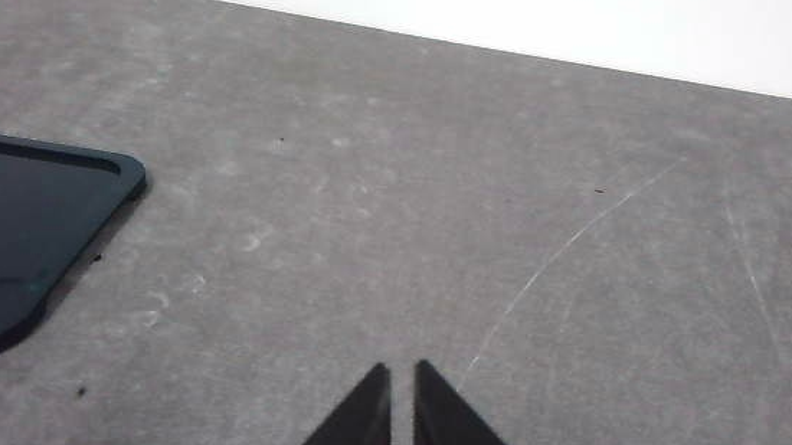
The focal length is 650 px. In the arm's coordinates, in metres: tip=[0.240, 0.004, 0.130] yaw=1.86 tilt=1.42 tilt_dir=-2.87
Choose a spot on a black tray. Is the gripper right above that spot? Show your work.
Black tray: at (6, 238)
Going straight down, the gripper lands: below the picture
Error right in the picture ≈ -0.180 m
Error up in the picture ≈ 0.178 m
Picture right, in the arm's axes = (cos(yaw), sin(yaw)) = (cos(1.86), sin(1.86)) = (-0.285, 0.958)
Picture up, in the arm's axes = (-sin(yaw), cos(yaw)) = (-0.958, -0.285)
Move = error right * picture right + error up * picture up = -0.180 * (-0.285, 0.958) + 0.178 * (-0.958, -0.285) = (-0.119, -0.223) m
Target = tip + move = (0.240, 0.004) + (-0.119, -0.223) = (0.121, -0.219) m
Distance to move = sqrt((-0.119)^2 + (-0.223)^2) = 0.253 m
Lined up (within 0.02 m)? 0.253 >= 0.02, so no
